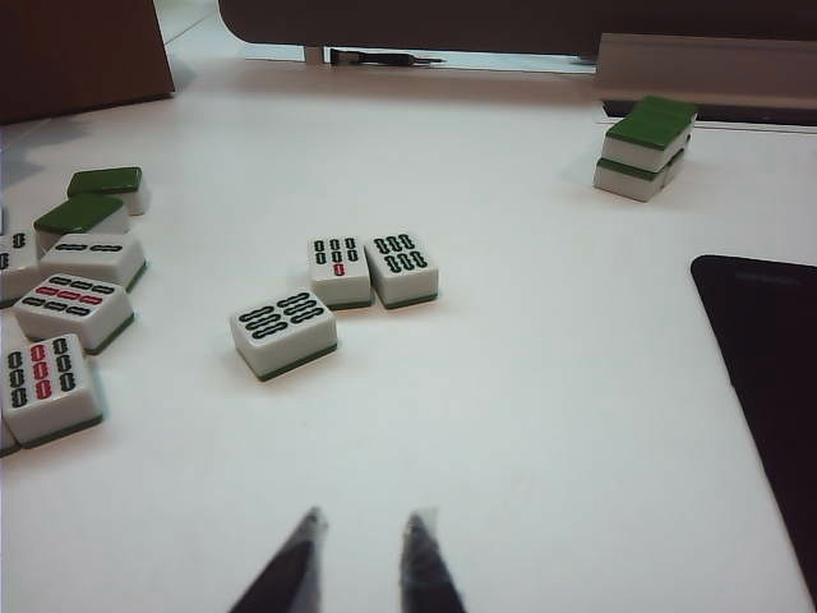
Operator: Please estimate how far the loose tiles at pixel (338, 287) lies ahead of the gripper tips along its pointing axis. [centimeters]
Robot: Roughly 22.1 cm.
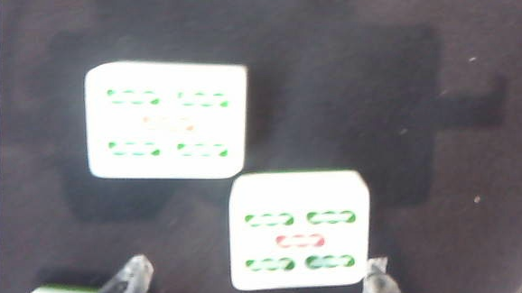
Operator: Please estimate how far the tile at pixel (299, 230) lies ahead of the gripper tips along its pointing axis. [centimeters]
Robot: Roughly 3.4 cm.
